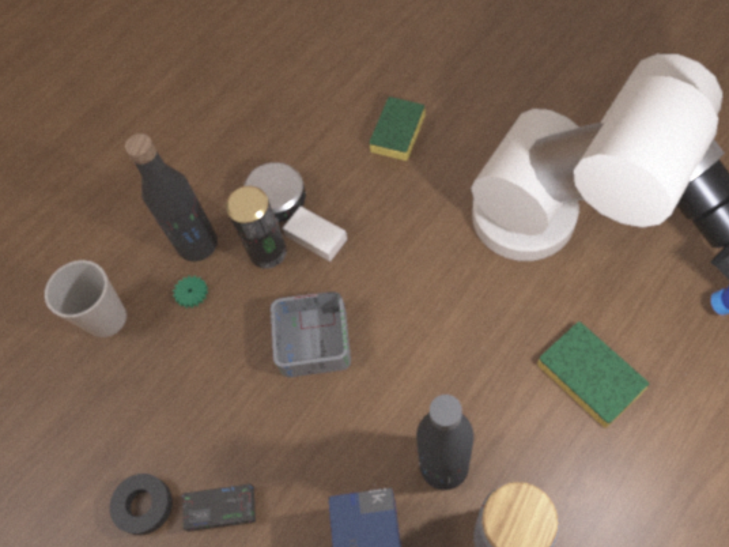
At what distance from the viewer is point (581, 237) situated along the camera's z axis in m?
1.022

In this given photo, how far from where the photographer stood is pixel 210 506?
88.4cm

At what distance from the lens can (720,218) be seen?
2.695 ft

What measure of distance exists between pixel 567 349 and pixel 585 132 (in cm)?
26.8

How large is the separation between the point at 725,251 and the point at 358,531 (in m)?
0.507

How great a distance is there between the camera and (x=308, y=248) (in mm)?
1049

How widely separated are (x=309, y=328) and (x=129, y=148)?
316 millimetres

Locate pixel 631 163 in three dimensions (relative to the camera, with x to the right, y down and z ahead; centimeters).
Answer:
(26.3, -10.8, 73.3)

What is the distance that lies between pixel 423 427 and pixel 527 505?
12.6cm

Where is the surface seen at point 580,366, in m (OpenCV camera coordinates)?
(0.265, 0.114, 0.914)

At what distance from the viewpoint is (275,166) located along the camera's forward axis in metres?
1.078

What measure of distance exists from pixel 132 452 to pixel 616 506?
59.0 cm

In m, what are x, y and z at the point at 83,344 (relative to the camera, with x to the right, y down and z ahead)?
(-0.375, 0.096, 1.017)

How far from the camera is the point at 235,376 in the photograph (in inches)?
38.45

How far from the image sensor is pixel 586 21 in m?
1.195

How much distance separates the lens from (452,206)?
1063 mm

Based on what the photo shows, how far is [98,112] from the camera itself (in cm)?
119.7
